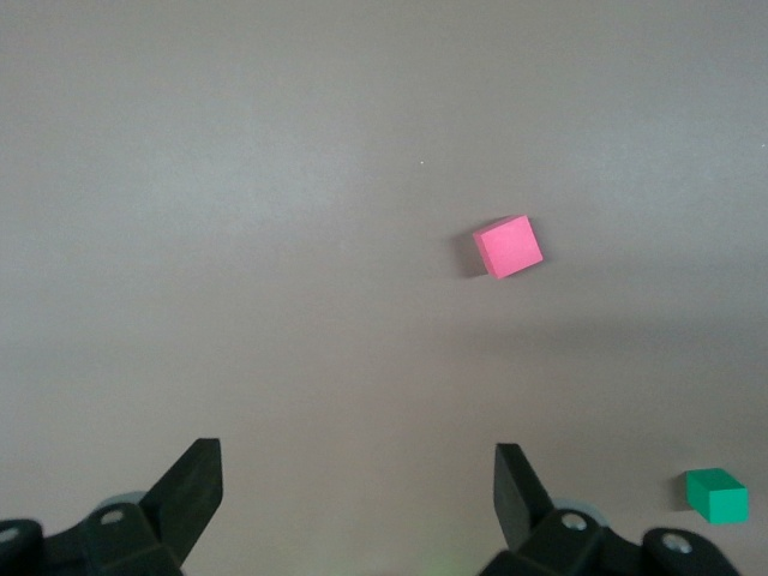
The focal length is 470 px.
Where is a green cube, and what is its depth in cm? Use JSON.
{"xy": [717, 496], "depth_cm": 61.3}
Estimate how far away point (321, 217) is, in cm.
61.7
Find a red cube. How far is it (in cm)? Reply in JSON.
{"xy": [508, 247], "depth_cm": 55.7}
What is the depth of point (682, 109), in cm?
58.1
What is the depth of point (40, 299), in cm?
64.6
